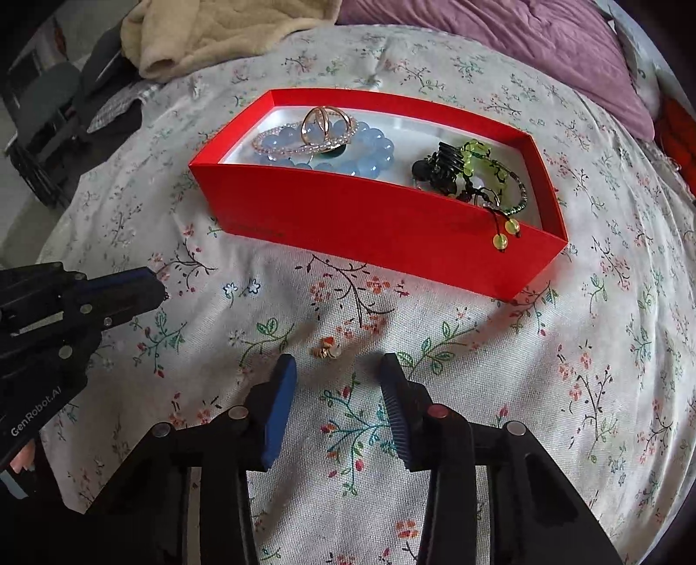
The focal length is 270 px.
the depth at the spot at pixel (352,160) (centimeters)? 12.7
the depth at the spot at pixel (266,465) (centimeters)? 6.2
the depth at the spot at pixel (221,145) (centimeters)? 12.5
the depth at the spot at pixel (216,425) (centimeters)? 6.9
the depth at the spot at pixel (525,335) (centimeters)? 11.5
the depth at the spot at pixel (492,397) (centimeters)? 10.9
